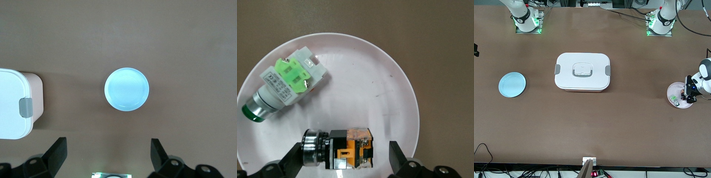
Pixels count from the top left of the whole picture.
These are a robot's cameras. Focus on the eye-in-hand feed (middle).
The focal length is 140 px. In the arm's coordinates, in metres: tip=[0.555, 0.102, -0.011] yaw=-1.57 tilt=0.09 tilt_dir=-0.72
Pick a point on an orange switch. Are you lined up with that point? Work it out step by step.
Orange switch: pixel (348, 149)
Spot straight below the gripper: (347, 144)
Gap right in the picture ≈ 0.001 m
Gap up in the picture ≈ 0.009 m (measured in the arm's xy plane; from this camera angle, the point appears below the landing spot)
Picture right, in the arm's axes = (cos(yaw), sin(yaw)) = (cos(-1.57), sin(-1.57)) = (0.001, -1.000)
Picture up, in the arm's axes = (-sin(yaw), cos(yaw)) = (1.000, 0.001)
Move = gap right × picture right + gap up × picture up = 0.001 × (0.001, -1.000) + 0.009 × (1.000, 0.001) = (0.009, -0.001) m
New position = tip + move = (0.555, 0.102) + (0.009, -0.001) = (0.564, 0.101) m
Length of the move = √(0.009² + (-0.001)²) = 0.009 m
Lined up (within 0.02 m)? 0.009 < 0.02, so yes
